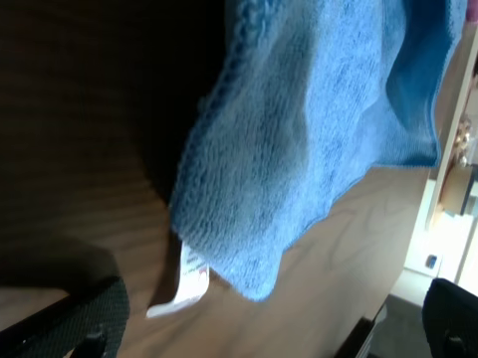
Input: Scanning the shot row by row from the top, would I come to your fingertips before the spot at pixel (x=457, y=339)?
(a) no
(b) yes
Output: b
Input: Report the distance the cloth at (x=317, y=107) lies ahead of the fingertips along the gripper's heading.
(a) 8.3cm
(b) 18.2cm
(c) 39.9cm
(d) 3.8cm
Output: a
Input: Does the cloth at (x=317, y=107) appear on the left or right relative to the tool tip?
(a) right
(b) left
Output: a
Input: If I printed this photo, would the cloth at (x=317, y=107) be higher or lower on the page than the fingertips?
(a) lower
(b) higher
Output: b
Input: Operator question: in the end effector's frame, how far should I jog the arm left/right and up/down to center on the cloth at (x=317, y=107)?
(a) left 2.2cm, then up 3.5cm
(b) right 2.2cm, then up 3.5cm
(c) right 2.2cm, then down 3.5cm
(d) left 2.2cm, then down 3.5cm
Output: b
